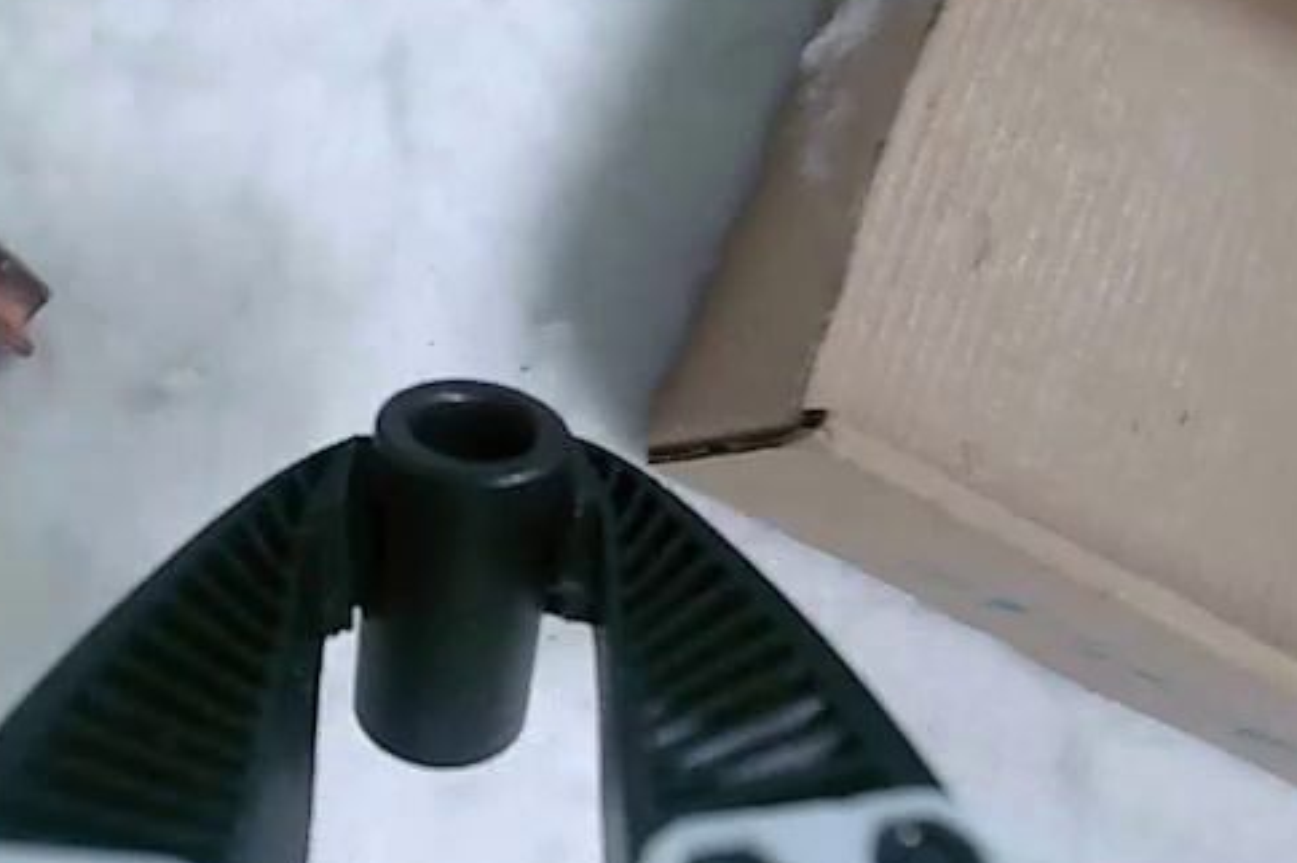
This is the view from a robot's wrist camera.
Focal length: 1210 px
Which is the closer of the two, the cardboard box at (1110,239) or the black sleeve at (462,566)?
the black sleeve
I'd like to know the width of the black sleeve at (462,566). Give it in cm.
2.0 cm
